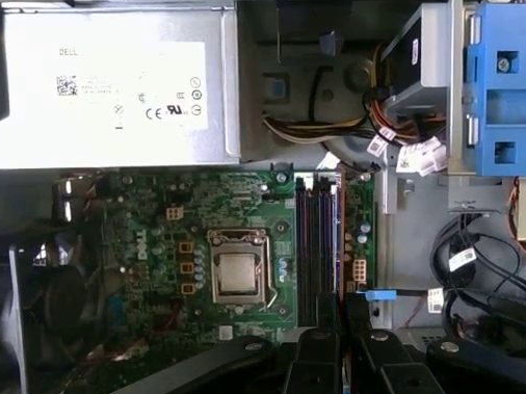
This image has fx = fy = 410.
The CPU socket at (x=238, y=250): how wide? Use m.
~0.049 metres
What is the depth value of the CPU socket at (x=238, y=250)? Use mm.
~354 millimetres
